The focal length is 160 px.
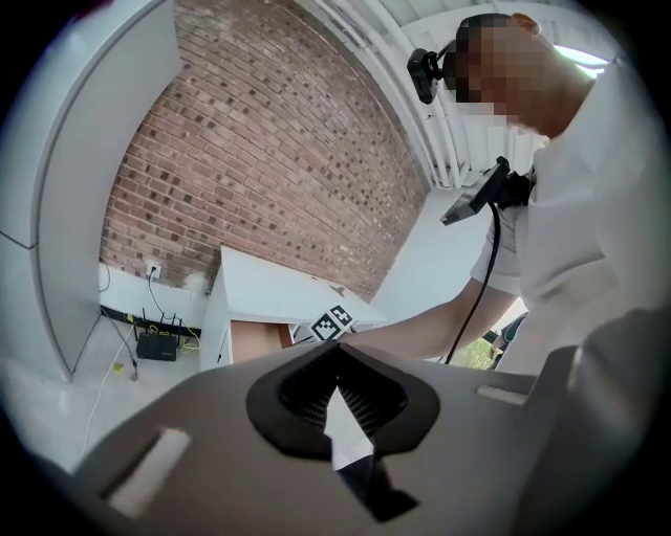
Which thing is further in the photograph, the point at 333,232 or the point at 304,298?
the point at 333,232

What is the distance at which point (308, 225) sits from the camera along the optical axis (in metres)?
1.19

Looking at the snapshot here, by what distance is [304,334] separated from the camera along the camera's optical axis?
1.40 m

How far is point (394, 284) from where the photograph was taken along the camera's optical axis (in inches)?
85.22

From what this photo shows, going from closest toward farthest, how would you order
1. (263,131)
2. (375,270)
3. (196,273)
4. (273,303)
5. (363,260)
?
(273,303), (263,131), (196,273), (363,260), (375,270)

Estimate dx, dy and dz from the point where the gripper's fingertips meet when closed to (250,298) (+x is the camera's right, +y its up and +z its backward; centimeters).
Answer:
(-33.6, -7.3, -44.3)

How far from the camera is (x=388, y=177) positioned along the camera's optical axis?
1.49 metres

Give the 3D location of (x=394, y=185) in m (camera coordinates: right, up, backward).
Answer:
(0.656, 0.899, -1.598)

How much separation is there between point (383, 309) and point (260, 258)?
1772 millimetres

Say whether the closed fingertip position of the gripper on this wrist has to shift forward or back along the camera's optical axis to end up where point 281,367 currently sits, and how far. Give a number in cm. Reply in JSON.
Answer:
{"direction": "back", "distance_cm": 4.0}

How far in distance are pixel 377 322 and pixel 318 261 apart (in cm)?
72.9

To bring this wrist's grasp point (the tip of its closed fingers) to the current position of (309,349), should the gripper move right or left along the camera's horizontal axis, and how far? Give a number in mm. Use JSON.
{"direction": "left", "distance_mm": 25}

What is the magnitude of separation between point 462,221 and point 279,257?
2.29 m

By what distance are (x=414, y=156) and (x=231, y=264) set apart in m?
2.22

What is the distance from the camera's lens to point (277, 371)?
67 millimetres

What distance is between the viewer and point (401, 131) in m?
1.33

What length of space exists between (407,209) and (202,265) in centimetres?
223.0

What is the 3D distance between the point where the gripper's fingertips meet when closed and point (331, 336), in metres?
0.23

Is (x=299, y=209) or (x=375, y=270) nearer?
(x=299, y=209)

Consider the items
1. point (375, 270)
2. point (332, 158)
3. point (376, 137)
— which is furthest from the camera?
point (375, 270)

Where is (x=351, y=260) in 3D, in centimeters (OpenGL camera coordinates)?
(16.6, 6.1, -166.1)

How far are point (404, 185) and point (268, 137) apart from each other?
1.56 m

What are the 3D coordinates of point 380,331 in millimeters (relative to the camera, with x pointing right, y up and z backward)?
(97, -145, -327)

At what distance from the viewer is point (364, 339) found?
31.7 centimetres

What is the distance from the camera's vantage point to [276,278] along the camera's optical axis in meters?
0.89

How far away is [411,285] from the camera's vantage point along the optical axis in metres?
2.01

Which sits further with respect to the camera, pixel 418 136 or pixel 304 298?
pixel 418 136
